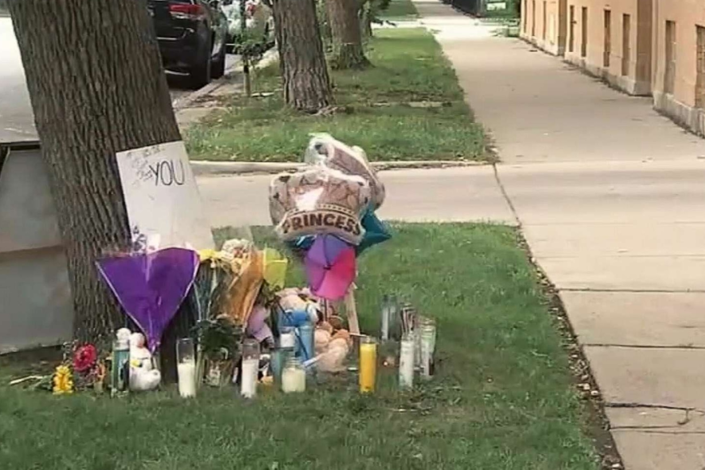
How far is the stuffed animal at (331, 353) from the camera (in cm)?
552.0
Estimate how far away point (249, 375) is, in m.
5.180
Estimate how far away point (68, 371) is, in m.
5.285
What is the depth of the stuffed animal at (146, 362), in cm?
517.6
